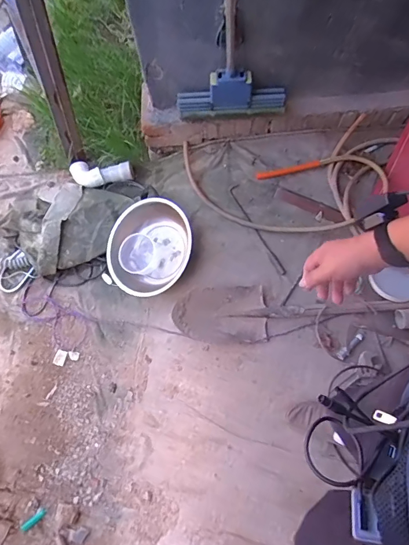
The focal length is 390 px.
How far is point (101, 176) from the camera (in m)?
1.671
